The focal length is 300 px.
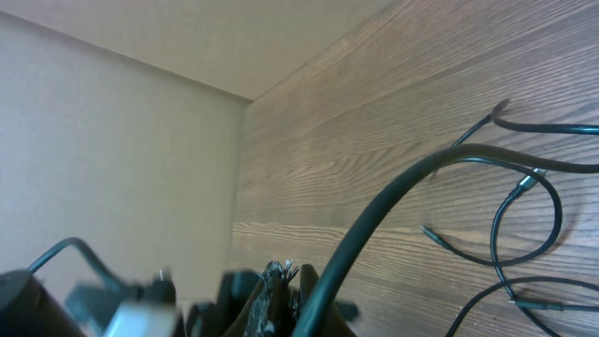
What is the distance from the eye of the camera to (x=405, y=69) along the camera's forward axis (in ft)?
1.524

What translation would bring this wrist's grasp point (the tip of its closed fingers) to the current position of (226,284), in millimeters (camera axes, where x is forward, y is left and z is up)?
(99, 45, -40)

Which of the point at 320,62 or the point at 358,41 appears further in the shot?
the point at 320,62

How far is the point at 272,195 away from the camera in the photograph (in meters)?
0.753

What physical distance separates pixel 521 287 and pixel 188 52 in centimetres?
75.7

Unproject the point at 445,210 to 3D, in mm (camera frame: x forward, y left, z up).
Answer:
(373, -184, -53)

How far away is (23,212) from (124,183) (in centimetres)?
21.1

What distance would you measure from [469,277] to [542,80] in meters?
0.223

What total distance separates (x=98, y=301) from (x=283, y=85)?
734 millimetres

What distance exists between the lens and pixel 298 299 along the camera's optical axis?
0.076 metres

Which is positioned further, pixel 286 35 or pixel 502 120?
pixel 286 35

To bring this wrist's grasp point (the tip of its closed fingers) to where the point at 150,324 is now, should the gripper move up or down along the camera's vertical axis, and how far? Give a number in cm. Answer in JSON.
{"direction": "down", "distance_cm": 2.6}

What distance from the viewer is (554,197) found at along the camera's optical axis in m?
0.284

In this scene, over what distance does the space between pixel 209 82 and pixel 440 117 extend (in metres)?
0.669

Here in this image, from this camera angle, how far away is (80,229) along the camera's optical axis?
2.434 ft

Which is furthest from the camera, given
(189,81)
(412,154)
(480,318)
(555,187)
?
(189,81)

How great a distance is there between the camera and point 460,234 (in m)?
0.352

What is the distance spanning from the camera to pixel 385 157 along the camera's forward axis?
469 millimetres

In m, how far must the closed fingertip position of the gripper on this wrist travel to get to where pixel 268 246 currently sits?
0.656

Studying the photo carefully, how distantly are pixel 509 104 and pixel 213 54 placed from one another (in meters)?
0.619

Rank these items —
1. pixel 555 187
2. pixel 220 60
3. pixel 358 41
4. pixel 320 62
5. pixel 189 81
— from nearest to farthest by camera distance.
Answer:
1. pixel 555 187
2. pixel 358 41
3. pixel 320 62
4. pixel 220 60
5. pixel 189 81

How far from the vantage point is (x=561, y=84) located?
29.6cm

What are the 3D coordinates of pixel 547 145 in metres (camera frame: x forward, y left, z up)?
(0.297, -0.247, 0.021)

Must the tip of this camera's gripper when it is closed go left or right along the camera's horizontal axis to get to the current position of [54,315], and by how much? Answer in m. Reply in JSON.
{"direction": "left", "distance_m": 0.131}

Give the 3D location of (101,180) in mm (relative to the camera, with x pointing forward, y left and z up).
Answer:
(780, 505, -35)

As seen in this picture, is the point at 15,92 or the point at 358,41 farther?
the point at 15,92

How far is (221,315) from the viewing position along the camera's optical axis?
17.5 cm
